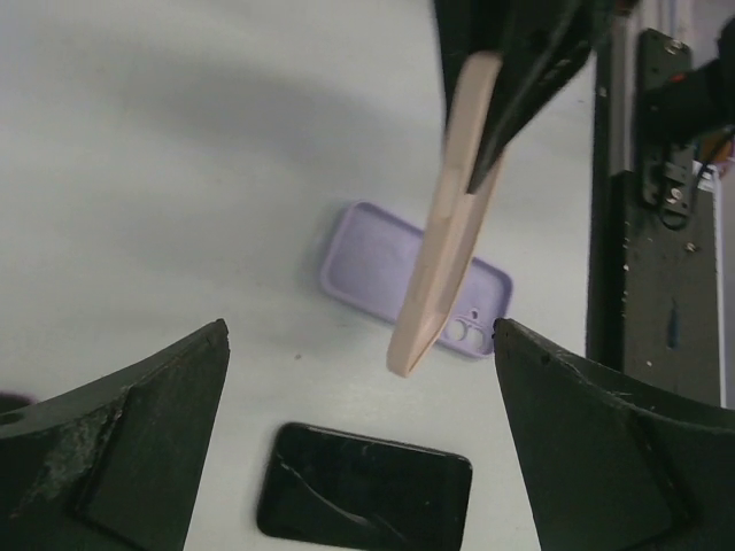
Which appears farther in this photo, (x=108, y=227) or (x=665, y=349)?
(x=665, y=349)

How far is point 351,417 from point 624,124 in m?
0.387

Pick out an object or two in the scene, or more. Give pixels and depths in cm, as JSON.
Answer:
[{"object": "beige case", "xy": [442, 254], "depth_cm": 18.9}, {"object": "black phone", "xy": [365, 488], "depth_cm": 30.1}, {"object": "purple case", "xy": [368, 258], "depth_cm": 33.5}]

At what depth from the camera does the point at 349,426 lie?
1.019ft

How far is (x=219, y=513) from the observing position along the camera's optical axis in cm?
27.7

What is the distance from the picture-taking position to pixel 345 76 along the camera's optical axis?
355 millimetres

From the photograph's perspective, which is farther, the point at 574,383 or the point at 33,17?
the point at 33,17

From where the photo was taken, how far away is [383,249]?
340 millimetres

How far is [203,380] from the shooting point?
5.05 inches

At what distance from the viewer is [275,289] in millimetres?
311

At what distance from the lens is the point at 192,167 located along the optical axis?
30.6 centimetres

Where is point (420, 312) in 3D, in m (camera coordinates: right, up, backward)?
(0.022, -0.015, -0.202)

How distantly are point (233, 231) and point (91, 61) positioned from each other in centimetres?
14.6

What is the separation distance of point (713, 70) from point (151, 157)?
1.541 ft

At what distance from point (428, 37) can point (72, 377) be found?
37.3cm

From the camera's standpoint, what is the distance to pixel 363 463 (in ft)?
0.998

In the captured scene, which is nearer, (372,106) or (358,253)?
(358,253)

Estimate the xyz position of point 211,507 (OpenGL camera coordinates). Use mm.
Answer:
(-99, -142, -276)
